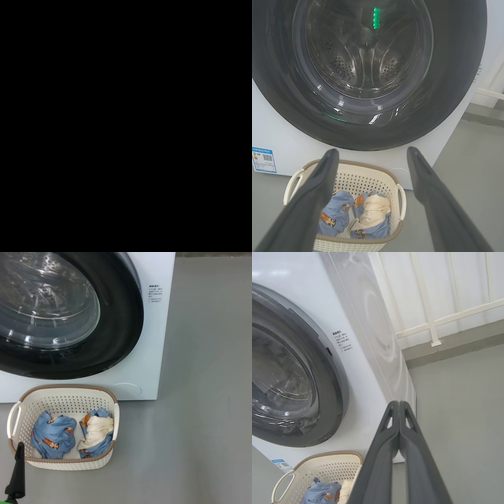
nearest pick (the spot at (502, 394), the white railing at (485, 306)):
the spot at (502, 394)
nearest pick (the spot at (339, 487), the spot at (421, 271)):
the spot at (339, 487)
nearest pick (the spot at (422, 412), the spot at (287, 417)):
the spot at (287, 417)
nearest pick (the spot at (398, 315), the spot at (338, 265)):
the spot at (338, 265)
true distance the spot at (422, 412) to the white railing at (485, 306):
79.6 cm
